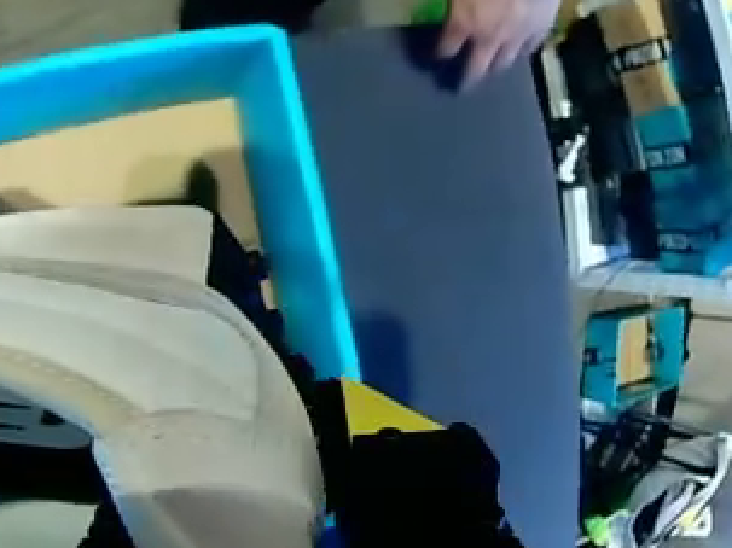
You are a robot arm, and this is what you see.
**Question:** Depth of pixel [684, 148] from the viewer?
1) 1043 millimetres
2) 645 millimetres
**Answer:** 1

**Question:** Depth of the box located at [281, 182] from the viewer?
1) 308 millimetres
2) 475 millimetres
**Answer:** 1

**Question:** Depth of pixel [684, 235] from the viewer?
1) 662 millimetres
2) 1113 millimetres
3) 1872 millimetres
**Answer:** 2

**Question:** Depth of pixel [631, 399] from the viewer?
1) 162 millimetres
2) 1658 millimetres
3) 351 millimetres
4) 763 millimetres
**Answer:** 2

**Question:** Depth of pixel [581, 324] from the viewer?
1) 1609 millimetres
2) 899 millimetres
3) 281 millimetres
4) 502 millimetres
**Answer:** 1

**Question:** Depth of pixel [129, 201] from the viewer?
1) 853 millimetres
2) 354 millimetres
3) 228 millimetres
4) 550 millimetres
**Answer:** 2

